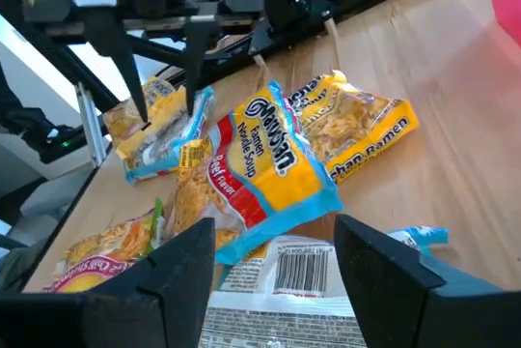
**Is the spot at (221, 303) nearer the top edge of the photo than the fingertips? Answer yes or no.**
No.

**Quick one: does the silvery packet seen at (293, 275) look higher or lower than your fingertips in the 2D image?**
Lower.

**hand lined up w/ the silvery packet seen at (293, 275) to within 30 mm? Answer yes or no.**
No.

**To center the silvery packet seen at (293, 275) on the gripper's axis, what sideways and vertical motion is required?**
Right: 15 mm, down: 54 mm.

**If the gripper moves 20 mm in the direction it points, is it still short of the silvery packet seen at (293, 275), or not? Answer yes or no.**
Yes.

